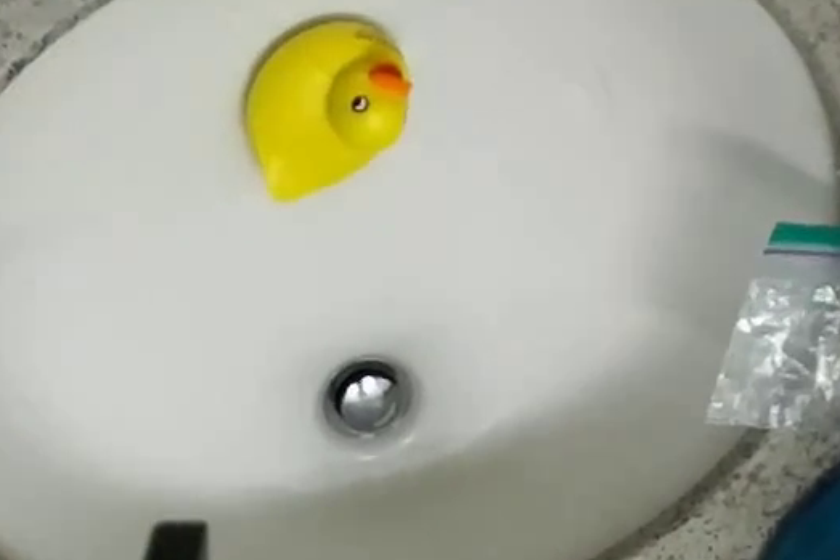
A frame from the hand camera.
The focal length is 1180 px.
Test: the duck width greater than 40 mm?
Yes

Find the distance between the duck and the camera. Give it in millimetres. A rough figure will do. Just the number.
469

camera to the sink distance pls
Give it in millimetres. A rough figure will do. Just the number.
511

